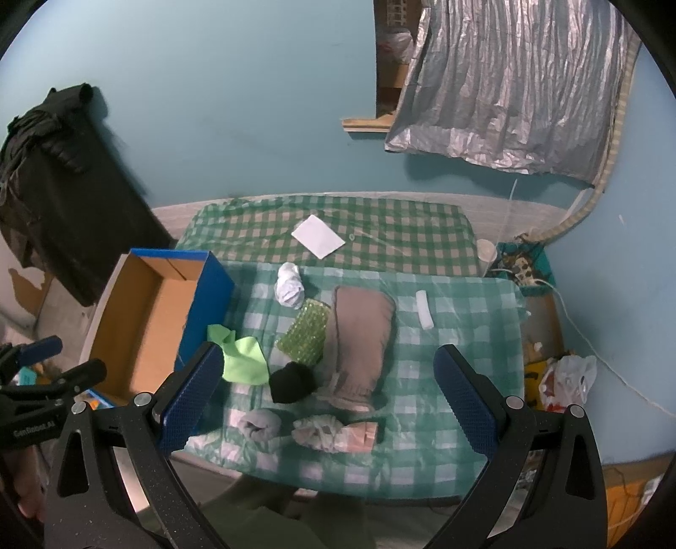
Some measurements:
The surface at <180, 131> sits 0.745 meters from the camera.
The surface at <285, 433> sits 0.347 meters from the camera.
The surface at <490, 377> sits 0.353 meters from the camera.
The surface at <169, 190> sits 1.005 meters from the camera.
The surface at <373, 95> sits 0.635 meters from the camera.
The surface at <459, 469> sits 0.282 meters from the camera.
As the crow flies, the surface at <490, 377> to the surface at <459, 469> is 0.165 meters.
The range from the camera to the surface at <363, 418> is 0.351 meters.
